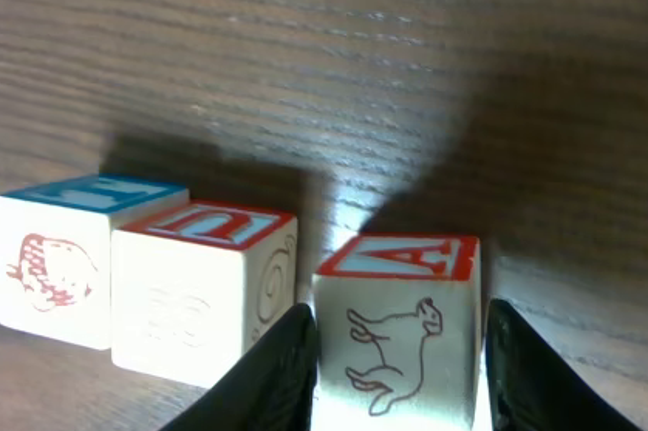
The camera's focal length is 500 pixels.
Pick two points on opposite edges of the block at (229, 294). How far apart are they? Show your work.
Physical size ~ 3.9 cm
Edge pixels: (114, 293), (293, 295)
Size in pixels = sqrt((293 - 114)**2 + (295 - 293)**2) = 179 px
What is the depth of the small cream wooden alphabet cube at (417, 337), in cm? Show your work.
Physical size ~ 2.8 cm
Edge pixels: (320, 337), (480, 337)
Size in pixels = 480 - 320 = 160 px
Distance = focal length * physical size / size in pixels = 500 * 2.8 / 160 = 8.8 cm
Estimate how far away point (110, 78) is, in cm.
13.1
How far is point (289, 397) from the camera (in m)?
0.07
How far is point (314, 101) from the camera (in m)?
0.12
